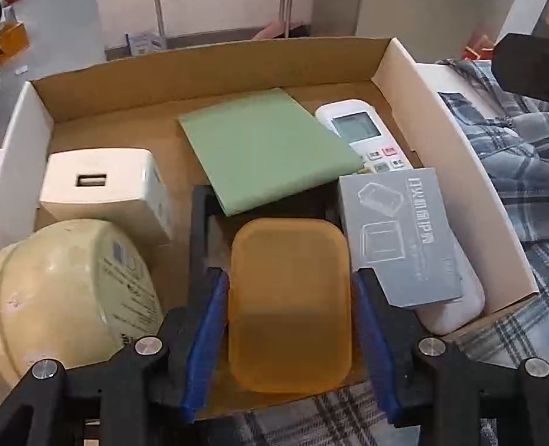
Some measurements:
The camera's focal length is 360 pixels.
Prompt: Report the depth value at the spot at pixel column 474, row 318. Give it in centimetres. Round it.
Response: 15

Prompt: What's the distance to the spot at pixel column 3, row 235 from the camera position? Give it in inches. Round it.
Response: 5

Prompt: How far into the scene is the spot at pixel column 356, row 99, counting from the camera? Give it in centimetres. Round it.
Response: 21

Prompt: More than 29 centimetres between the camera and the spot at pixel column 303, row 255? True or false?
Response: False

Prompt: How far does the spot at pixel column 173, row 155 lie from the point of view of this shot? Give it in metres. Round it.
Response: 0.20

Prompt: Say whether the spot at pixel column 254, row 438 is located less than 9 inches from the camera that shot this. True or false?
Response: True

